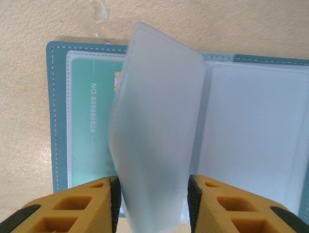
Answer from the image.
Would you say the teal credit card @ (92, 121) is less than 100 millimetres from the gripper's fingertips?
=> Yes.
From the jaws, how far left or right is the card holder @ (57, 117)?
=> 56 millimetres to the left.
How much further along its pointing direction must the tool tip go to reach the level of the card holder @ (57, 117)?
=> 28 millimetres.
